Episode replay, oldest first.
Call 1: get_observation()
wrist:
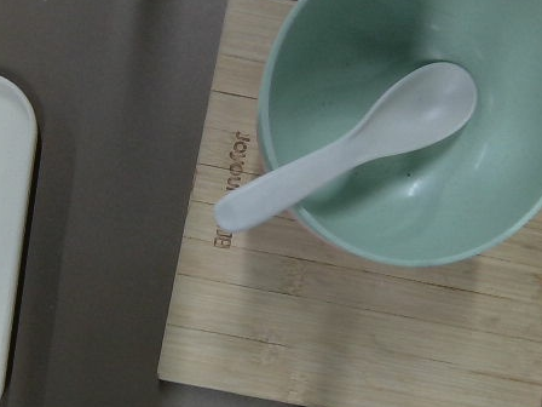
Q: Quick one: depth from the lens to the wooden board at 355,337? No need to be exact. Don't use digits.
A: Thirty-three centimetres
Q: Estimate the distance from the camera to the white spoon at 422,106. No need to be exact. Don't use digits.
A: Twenty-seven centimetres
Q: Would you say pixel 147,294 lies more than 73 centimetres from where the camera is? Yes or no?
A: No
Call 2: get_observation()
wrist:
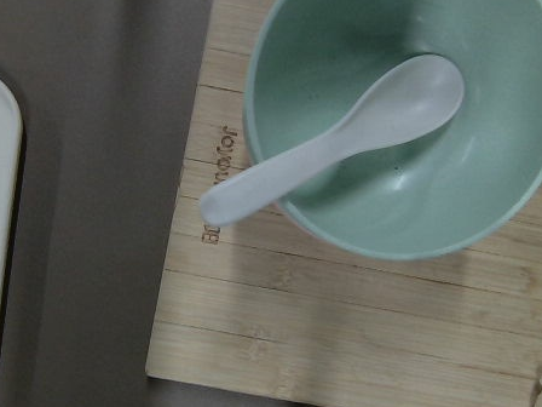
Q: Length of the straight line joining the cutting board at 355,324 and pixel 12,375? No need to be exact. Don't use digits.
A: Twenty-one centimetres
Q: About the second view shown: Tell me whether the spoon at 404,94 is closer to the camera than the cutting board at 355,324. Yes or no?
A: Yes
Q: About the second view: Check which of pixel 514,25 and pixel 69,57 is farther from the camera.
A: Pixel 69,57
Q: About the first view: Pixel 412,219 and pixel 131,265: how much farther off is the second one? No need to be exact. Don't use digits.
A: Six centimetres
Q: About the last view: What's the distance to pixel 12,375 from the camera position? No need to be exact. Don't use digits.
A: Thirty-three centimetres
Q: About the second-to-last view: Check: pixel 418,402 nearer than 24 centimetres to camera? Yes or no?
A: No
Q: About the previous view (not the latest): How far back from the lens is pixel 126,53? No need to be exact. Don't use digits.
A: Thirty-five centimetres
